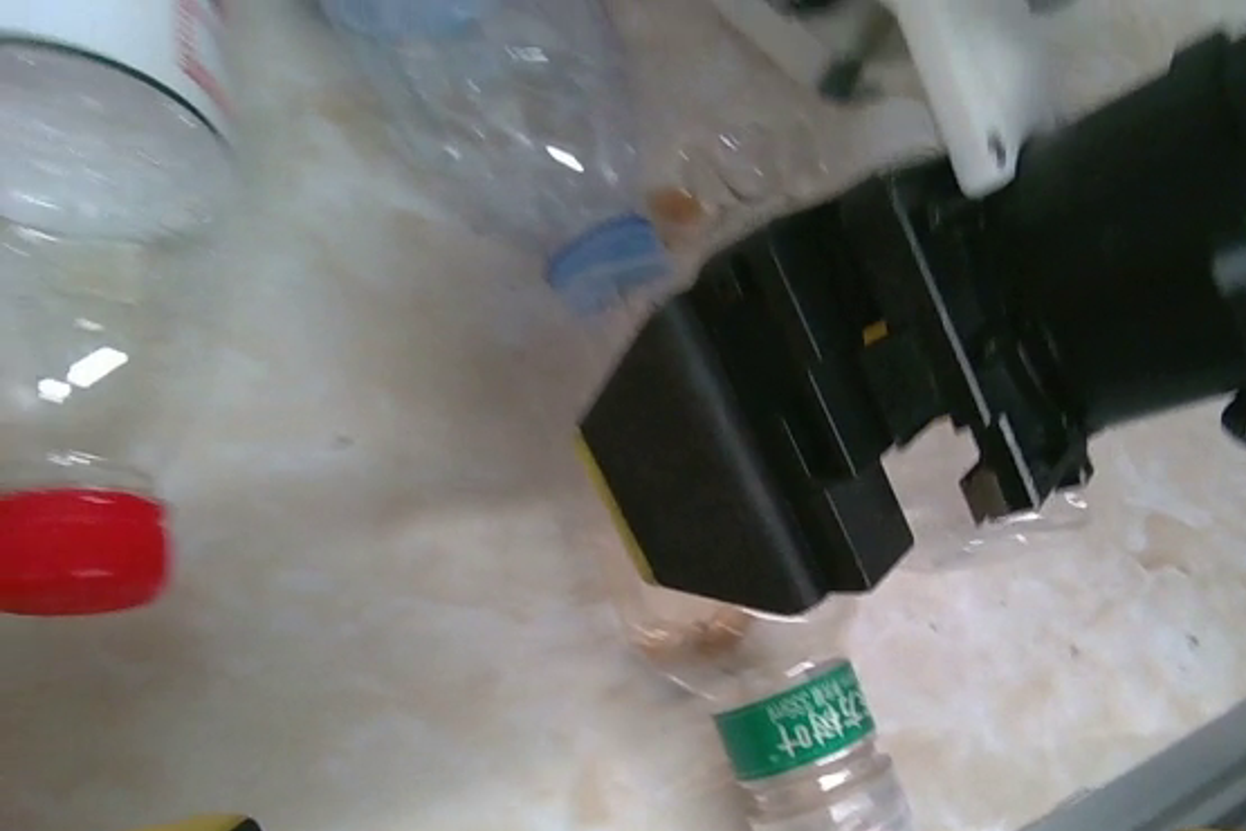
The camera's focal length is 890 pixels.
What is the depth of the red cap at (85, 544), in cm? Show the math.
True span ~ 2.5 cm
Opposite edges: (85, 488), (85, 614)
Span in pixels = 614 - 488 = 126 px
Depth = focal length * true span / span in pixels = 890 * 2.5 / 126 = 17.7 cm
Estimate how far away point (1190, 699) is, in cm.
35.3
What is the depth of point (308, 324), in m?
0.235
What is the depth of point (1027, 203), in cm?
14.8
